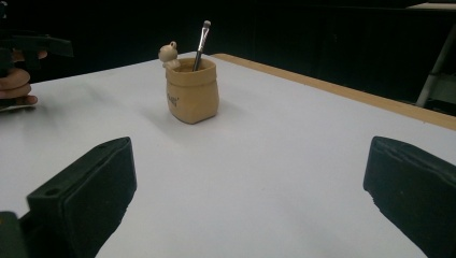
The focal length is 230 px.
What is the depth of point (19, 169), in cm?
26.5
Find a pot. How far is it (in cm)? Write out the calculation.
Pixel: (193, 89)
Edges: (167, 93), (217, 88)
Size in pixels = sqrt((217 - 167)^2 + (93 - 88)^2) = 50 px
Actual size ≈ 7.2 cm
Distance = focal length * actual size / size in pixels = 230 * 7.2 / 50 = 33.1 cm
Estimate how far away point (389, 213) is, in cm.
7.6
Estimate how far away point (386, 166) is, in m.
0.076
